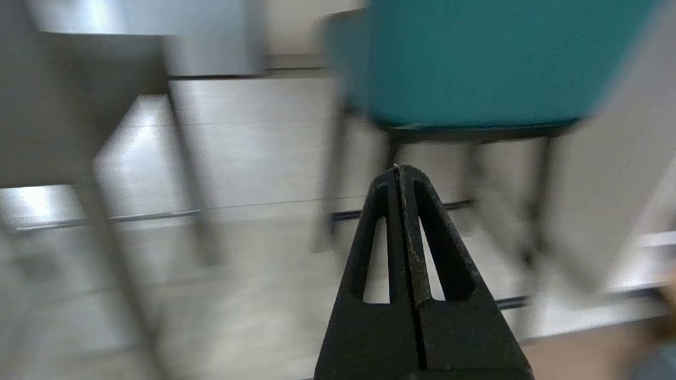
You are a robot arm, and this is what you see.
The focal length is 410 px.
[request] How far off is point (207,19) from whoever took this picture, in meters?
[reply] The camera is 2.05 m from point (207,19).
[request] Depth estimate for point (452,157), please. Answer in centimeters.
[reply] Around 160 cm.
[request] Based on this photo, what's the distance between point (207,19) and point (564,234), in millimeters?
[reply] Close to 1866 mm.
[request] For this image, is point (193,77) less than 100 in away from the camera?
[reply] Yes.
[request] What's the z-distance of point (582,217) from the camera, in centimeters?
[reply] Roughly 95 cm from the viewpoint.
